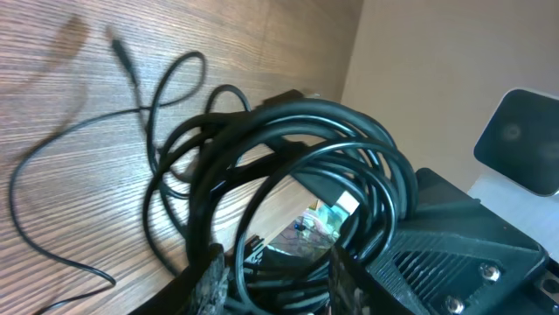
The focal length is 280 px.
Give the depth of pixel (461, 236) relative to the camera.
108 mm.
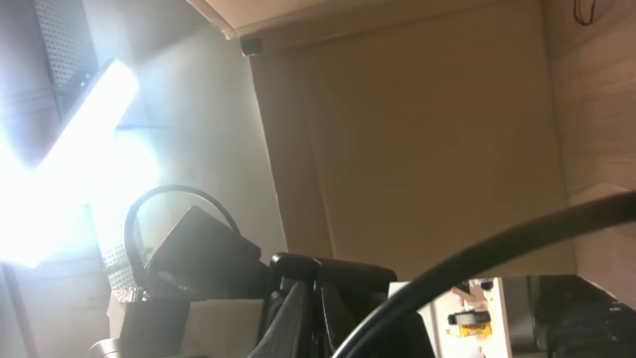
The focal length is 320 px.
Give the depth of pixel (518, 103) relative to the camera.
782 mm.
